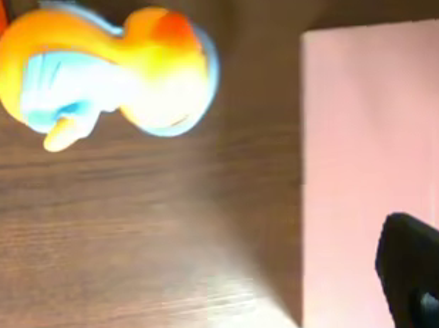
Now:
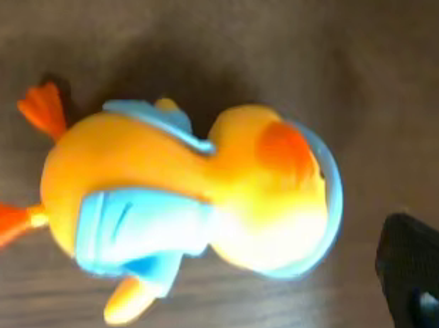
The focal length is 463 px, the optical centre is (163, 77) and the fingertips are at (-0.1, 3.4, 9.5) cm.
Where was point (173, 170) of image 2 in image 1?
[94, 43]
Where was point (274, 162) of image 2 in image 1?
[167, 37]
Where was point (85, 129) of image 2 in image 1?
[26, 18]
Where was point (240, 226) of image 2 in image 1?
[142, 81]
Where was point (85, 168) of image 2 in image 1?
[28, 41]
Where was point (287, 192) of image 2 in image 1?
[177, 58]
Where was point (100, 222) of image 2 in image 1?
[40, 73]
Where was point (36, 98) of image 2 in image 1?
out of view
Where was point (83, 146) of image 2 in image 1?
[24, 29]
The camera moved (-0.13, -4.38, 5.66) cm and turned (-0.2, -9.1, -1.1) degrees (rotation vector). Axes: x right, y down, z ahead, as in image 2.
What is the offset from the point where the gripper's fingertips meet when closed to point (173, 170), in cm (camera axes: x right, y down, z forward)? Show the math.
Same point in image 1: (94, 43)
Lens distortion: small
Corrected for the turn = (94, 43) rotated by (0.2, 9.1, 1.1) degrees = (169, 41)
Disparity in y = 41 - 170 = -129 px
Pixels from centre = 41 - 77 = -36 px
Depth = (focal length * move down - pixels from centre * move ahead) / disparity = (463 * (-4.38) - (-36) * 5.66) / (-129) = (-2027.94 - (-203.76)) / (-129) = -1824.18 / (-129) = 14.1 cm
Right of the camera = (x - centre x) * depth / focal length = (173 - 163) * 14.1 / 463 = 0.3 cm
Down from the camera = (y - centre y) * depth / focal length = (170 - 77) * 14.1 / 463 = 2.8 cm
Offset = (right, down, depth) - fingertips = (0.3, 2.8, 14.1) - (-0.1, 3.4, 9.5) = (0.4, -0.6, 4.6) cm
Between the fingers? no
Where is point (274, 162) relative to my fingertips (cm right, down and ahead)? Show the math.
Same point in image 1: (167, 37)
Lens distortion: small
Corrected for the turn = (167, 37) rotated by (0.2, 9.1, 1.1) degrees = (242, 36)
Disparity in y = 36 - 162 = -126 px
Pixels from centre = 36 - 77 = -41 px
Depth = (focal length * move down - pixels from centre * move ahead) / disparity = (463 * (-4.38) - (-41) * 5.66) / (-126) = (-2027.94 - (-232.06)) / (-126) = -1795.88 / (-126) = 14.3 cm
Right of the camera = (x - centre x) * depth / focal length = (274 - 163) * 14.3 / 463 = 3.4 cm
Down from the camera = (y - centre y) * depth / focal length = (162 - 77) * 14.3 / 463 = 2.6 cm
Offset = (right, down, depth) - fingertips = (3.4, 2.6, 14.3) - (-0.1, 3.4, 9.5) = (3.5, -0.8, 4.8) cm
Between the fingers? no
